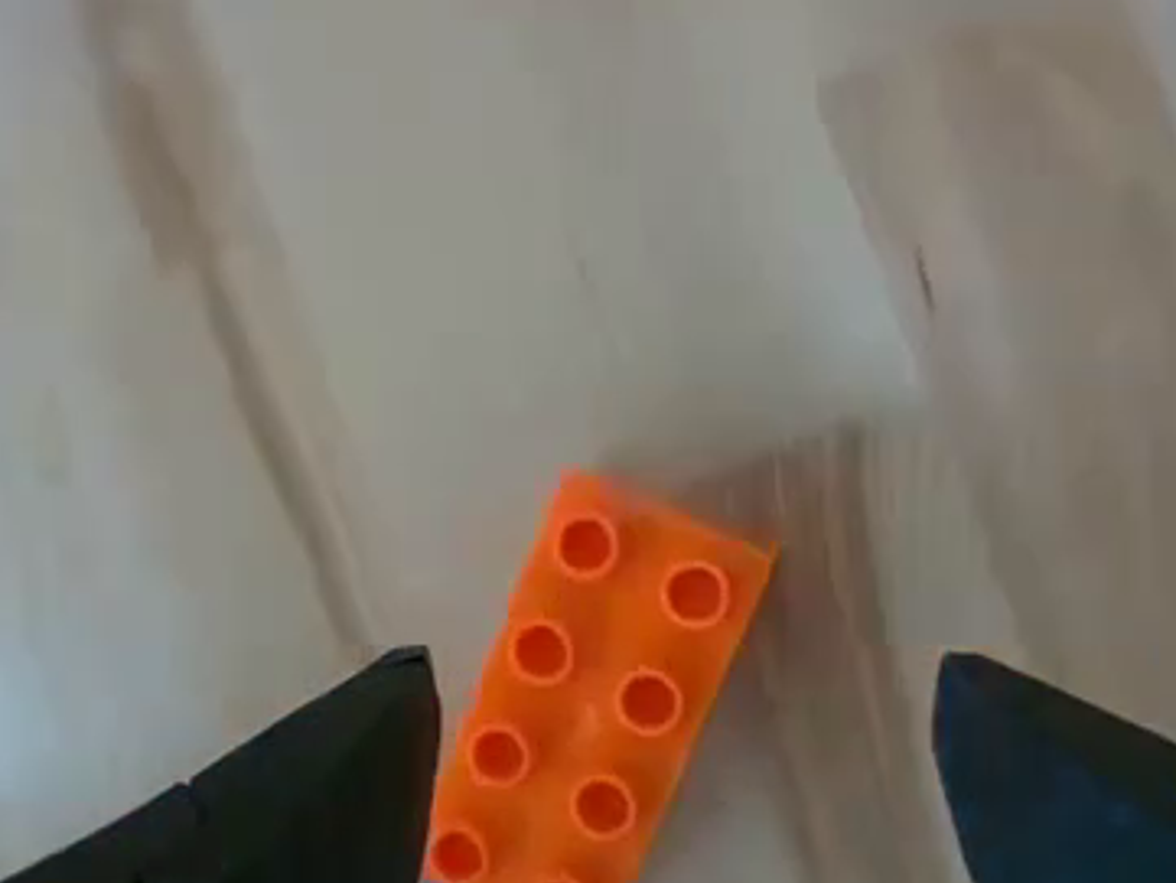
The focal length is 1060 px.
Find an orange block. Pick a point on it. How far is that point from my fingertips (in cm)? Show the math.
Where the fingertips would meet: pixel (693, 695), depth ~ 11.0 cm
Orange block: pixel (594, 715), depth ~ 14.4 cm
Ahead = object depth - fingertip depth = 14.4 - 11.0 = 3.4 cm
Right of the fingertips ~ -1.0 cm
Down from the fingertips ~ 0.9 cm
Straight-line distance = sqrt(ahead**2 + right**2 + down**2) = sqrt(3.4**2 + (-1.0)**2 + 0.9**2) = 3.7 cm
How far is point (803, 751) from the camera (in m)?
0.160
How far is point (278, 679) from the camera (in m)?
0.178
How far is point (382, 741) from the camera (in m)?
0.085
